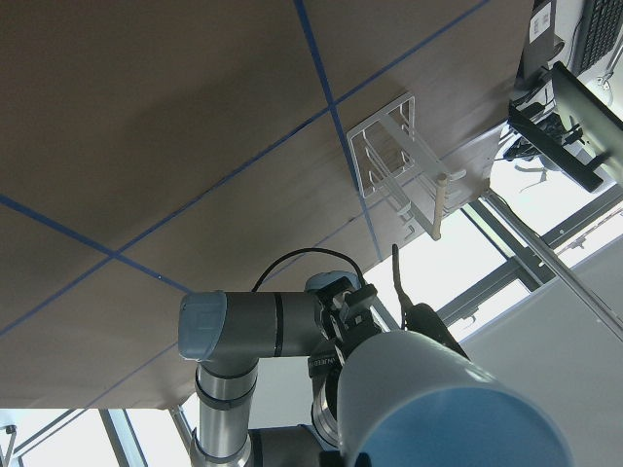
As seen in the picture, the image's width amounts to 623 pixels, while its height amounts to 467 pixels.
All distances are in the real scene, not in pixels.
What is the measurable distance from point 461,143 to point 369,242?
1.118ft

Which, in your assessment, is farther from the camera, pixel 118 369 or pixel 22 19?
pixel 118 369

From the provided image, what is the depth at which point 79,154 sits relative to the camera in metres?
0.504

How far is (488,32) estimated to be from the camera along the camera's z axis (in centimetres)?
75.8

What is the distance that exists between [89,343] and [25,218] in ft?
1.232

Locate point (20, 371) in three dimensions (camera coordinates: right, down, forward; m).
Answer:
(-0.500, 0.233, 0.775)

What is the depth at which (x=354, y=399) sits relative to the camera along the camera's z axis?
0.580ft

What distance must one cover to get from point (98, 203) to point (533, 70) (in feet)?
3.218

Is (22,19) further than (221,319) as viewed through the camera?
No

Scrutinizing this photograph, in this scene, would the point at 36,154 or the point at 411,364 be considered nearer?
the point at 411,364

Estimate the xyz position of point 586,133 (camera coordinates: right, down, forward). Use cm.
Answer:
(63.6, -23.7, 104.6)

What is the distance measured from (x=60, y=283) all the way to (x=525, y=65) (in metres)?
1.010

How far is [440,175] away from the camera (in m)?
0.682

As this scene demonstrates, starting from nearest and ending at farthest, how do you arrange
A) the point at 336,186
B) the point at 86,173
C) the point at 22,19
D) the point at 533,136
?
the point at 22,19, the point at 86,173, the point at 336,186, the point at 533,136

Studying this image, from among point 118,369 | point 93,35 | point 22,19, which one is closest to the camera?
point 22,19

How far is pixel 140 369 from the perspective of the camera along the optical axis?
3.401ft

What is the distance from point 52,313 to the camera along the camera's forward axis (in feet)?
2.293

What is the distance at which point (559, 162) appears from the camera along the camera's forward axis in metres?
1.126

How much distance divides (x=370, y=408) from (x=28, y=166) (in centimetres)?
47.4

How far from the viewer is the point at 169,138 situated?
558 millimetres

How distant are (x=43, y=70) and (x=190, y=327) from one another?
28.2 cm

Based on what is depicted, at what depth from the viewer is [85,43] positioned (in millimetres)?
416

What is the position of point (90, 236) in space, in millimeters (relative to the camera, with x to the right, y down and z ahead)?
(-302, 1, 615)
